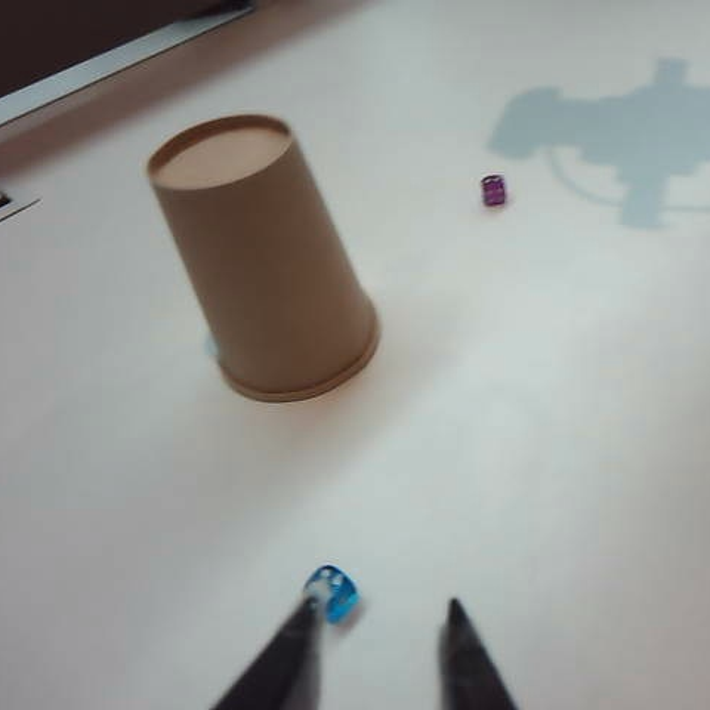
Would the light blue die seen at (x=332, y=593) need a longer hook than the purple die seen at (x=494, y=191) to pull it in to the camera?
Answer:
No.
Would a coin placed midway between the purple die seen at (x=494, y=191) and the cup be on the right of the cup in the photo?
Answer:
Yes.
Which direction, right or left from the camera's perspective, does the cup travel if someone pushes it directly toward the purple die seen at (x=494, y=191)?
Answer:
Right.
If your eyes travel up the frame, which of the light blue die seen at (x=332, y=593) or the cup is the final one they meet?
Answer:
The cup.
